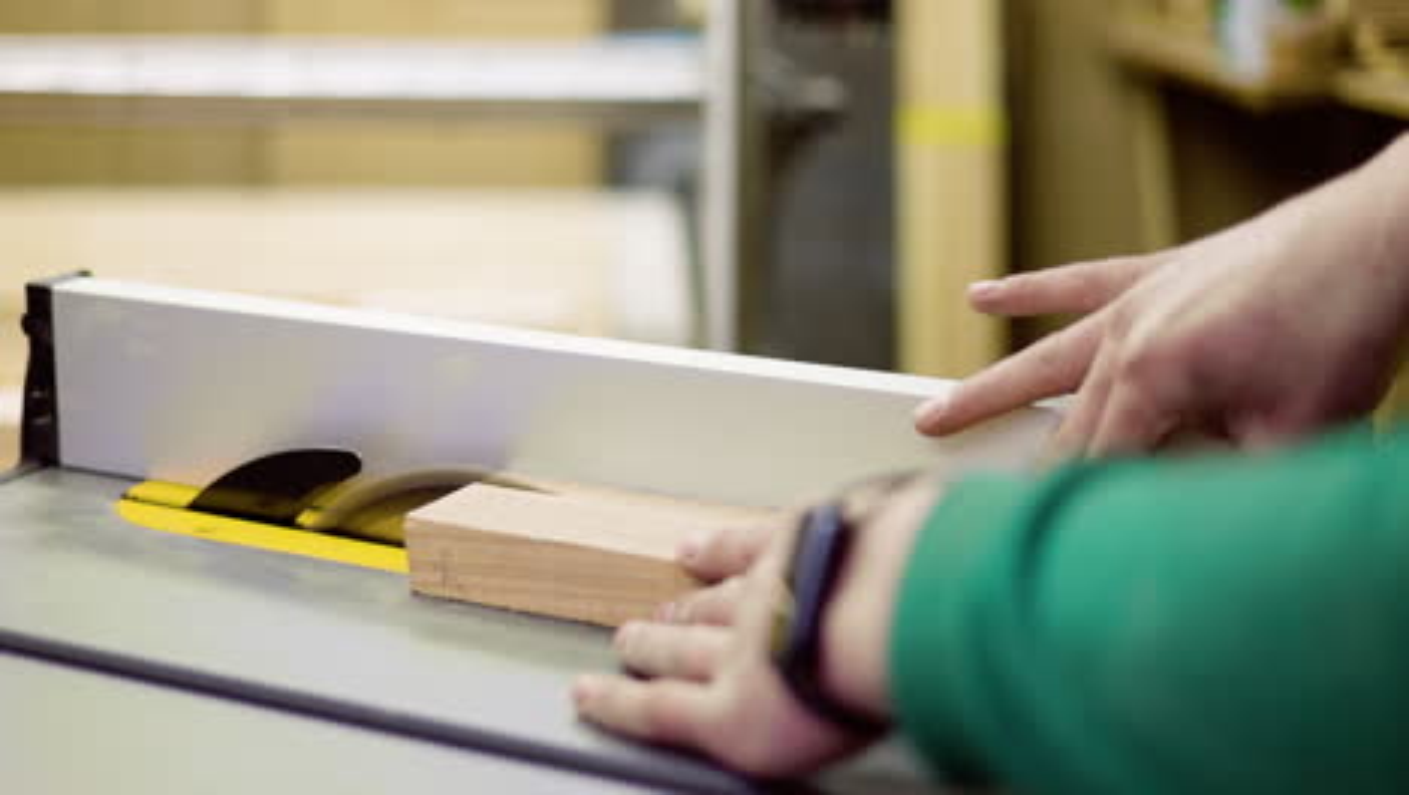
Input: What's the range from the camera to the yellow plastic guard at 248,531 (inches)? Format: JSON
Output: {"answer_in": 50.5}
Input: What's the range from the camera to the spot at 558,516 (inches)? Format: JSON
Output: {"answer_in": 46.8}
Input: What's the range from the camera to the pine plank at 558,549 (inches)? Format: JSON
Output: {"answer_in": 45.9}
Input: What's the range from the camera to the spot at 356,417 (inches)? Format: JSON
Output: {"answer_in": 52.0}
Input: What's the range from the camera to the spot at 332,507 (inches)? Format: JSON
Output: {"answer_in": 50.3}
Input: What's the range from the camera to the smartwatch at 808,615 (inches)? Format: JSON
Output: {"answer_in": 38.2}
